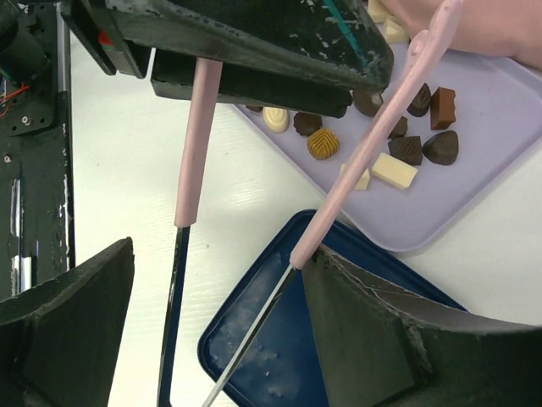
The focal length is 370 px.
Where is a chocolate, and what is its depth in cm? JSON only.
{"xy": [442, 144], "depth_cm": 33.6}
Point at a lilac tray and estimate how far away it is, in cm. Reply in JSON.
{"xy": [510, 106], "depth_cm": 34.7}
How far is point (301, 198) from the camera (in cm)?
36.8
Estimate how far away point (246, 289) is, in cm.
35.4
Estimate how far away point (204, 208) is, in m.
0.387
